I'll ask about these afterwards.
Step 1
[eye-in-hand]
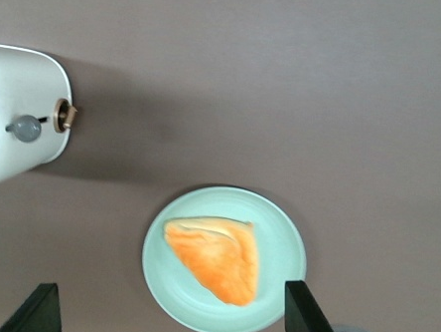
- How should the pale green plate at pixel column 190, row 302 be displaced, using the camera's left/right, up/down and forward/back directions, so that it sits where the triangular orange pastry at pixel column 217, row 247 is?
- 3.3 cm right, 8.5 cm up, 5.2 cm back
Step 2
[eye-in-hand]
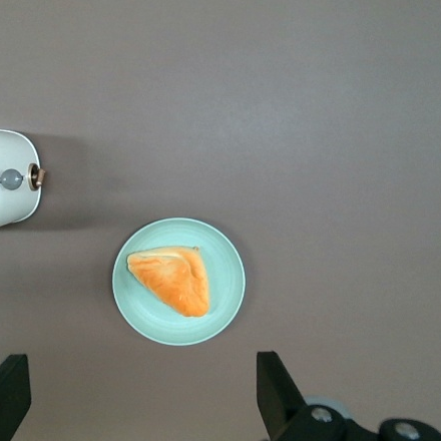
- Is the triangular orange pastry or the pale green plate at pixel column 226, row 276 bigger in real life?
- the pale green plate
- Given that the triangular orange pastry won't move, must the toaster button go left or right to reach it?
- right
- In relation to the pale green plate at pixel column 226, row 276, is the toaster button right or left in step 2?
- left
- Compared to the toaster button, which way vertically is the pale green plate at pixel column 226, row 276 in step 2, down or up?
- down
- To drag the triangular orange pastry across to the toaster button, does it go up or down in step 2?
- up
